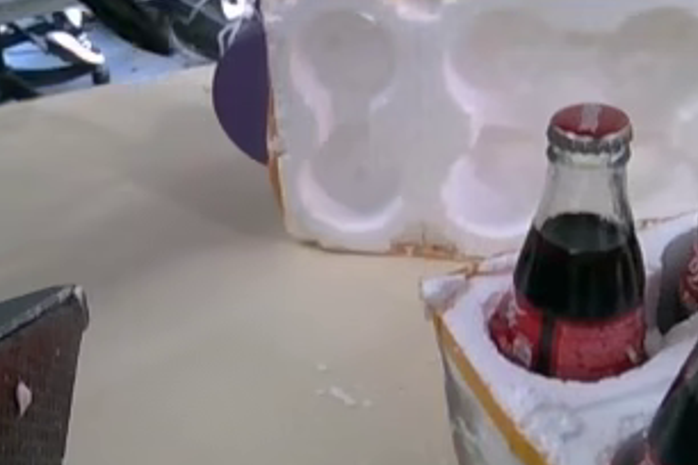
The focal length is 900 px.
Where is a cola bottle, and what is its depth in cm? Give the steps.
Pixel: (569, 317)
Opposite edges: (566, 108), (566, 379)
Span in pixels = 379 - 108 = 271 px
Real span ~ 9.6 cm
Distance from the camera = focal length * real span / span in pixels = 900 * 9.6 / 271 = 31.9 cm
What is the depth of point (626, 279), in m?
0.313
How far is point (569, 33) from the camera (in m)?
0.453
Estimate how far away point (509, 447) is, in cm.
30.5
